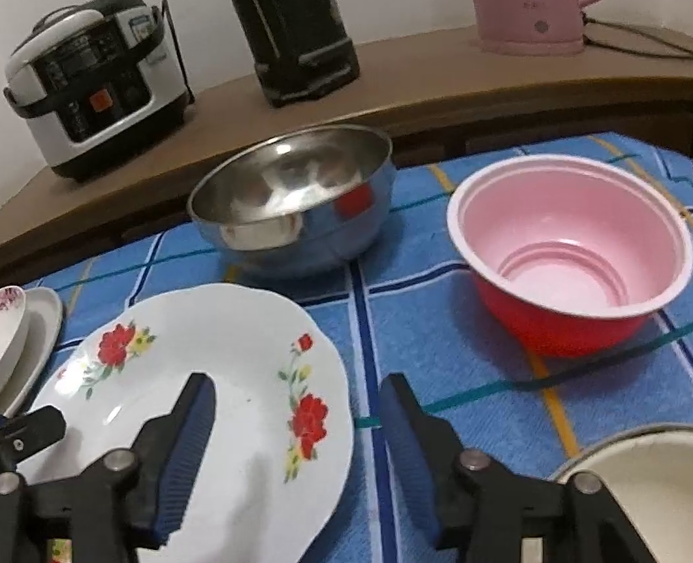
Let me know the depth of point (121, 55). Point (121, 55) sits about 330 mm away.
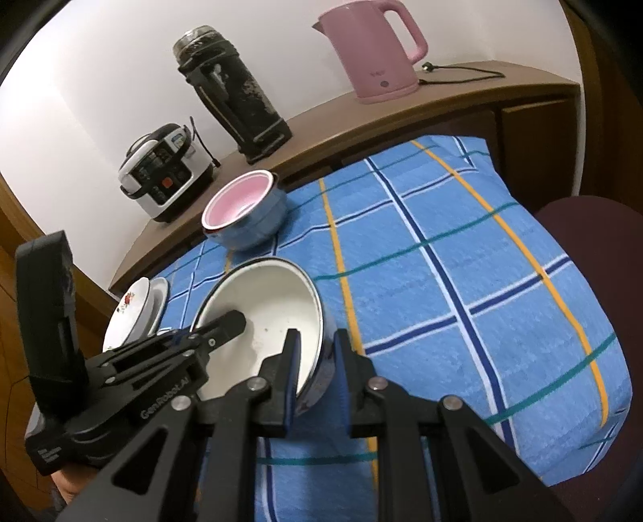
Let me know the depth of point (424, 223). Point (424, 223) sits about 216 mm away.
